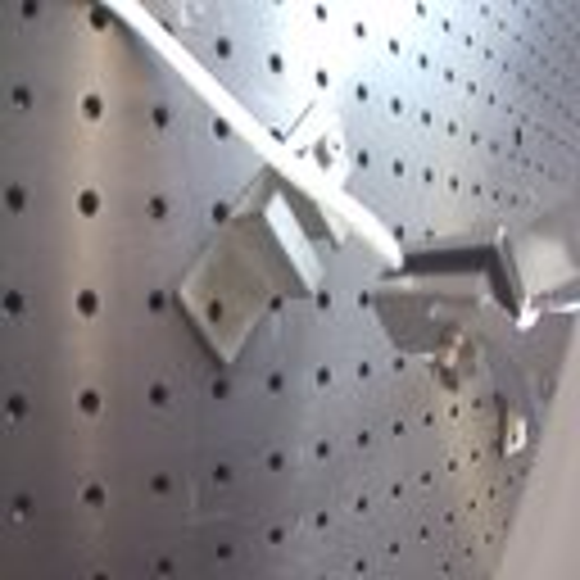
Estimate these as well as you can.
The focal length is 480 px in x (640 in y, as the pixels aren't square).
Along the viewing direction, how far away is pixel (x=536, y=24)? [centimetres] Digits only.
34.7

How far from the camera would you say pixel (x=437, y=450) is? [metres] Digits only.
0.254

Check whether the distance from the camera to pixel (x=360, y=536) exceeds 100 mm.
Yep.

